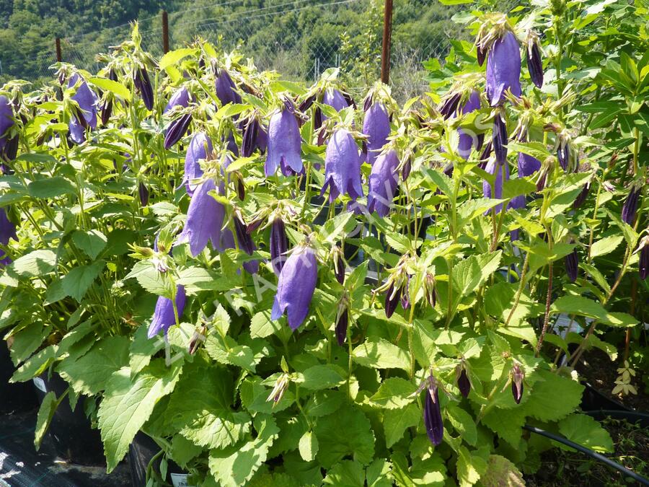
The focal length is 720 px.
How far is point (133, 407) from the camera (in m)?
0.635
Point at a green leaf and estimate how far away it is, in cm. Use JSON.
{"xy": [132, 405], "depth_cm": 63.7}
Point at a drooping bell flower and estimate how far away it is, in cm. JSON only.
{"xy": [296, 286], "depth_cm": 54.6}
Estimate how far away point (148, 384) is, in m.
0.651
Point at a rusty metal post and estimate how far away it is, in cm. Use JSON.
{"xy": [165, 32], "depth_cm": 308.4}
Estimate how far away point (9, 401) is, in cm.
98.6
